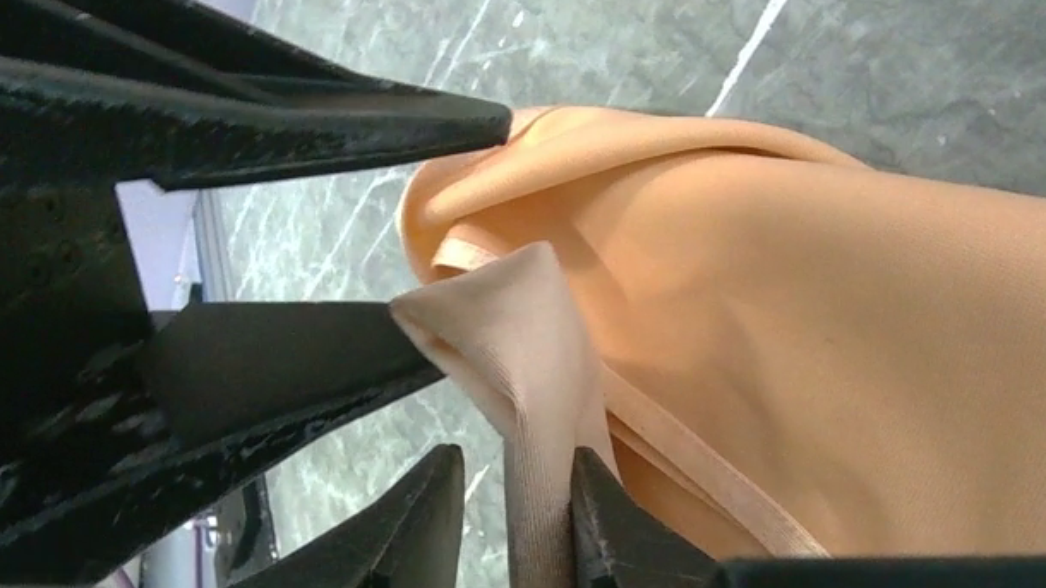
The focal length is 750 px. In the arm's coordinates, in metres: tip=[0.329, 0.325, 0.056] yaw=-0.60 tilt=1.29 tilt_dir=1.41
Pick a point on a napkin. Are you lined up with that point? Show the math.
Napkin: at (916, 354)
Spot straight below the gripper: (513, 460)
Error right in the picture ≈ 0.069 m
Error up in the picture ≈ 0.013 m
Picture right, in the arm's axes = (cos(yaw), sin(yaw)) = (cos(-0.60), sin(-0.60)) = (0.825, -0.565)
Picture up, in the arm's axes = (-sin(yaw), cos(yaw)) = (0.565, 0.825)
Move = error right · picture right + error up · picture up = 0.069 · (0.825, -0.565) + 0.013 · (0.565, 0.825) = (0.064, -0.028) m
Target = tip + move = (0.329, 0.325) + (0.064, -0.028) = (0.393, 0.297) m
Length of the move = √(0.064² + (-0.028)²) = 0.070 m
Lined up (within 0.02 m)? 0.070 ≥ 0.02, so no
